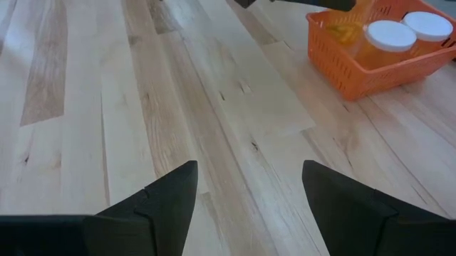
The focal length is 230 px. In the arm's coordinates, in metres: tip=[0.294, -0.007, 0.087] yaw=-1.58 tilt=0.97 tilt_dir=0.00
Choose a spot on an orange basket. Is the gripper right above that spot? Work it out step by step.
Orange basket: at (358, 82)
Spot straight below the gripper: (242, 222)
Offset right in the picture: about 0.119 m
Offset up in the picture: about 0.127 m
Picture right, in the arm's axes = (cos(yaw), sin(yaw)) = (cos(-1.58), sin(-1.58)) = (-0.009, -1.000)
Picture up, in the arm's axes = (-sin(yaw), cos(yaw)) = (1.000, -0.009)
Move = offset right * picture right + offset up * picture up = 0.119 * (-0.009, -1.000) + 0.127 * (1.000, -0.009) = (0.126, -0.120) m
Goal = tip + move = (0.294, -0.007) + (0.126, -0.120) = (0.420, -0.127) m
Length of the move = sqrt(0.126^2 + (-0.120)^2) = 0.174 m
Lined up (within 0.02 m)? 0.174 >= 0.02, so no
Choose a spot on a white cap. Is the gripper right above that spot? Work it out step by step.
White cap: at (392, 36)
Spot straight below the gripper: (242, 222)
Offset right in the picture: about 0.152 m
Offset up in the picture: about 0.164 m
Picture right, in the arm's axes = (cos(yaw), sin(yaw)) = (cos(-1.58), sin(-1.58)) = (-0.009, -1.000)
Picture up, in the arm's axes = (-sin(yaw), cos(yaw)) = (1.000, -0.009)
Move = offset right * picture right + offset up * picture up = 0.152 * (-0.009, -1.000) + 0.164 * (1.000, -0.009) = (0.163, -0.153) m
Goal = tip + move = (0.294, -0.007) + (0.163, -0.153) = (0.457, -0.160) m
Length of the move = sqrt(0.163^2 + (-0.153)^2) = 0.224 m
Lined up (within 0.02 m)? 0.224 >= 0.02, so no
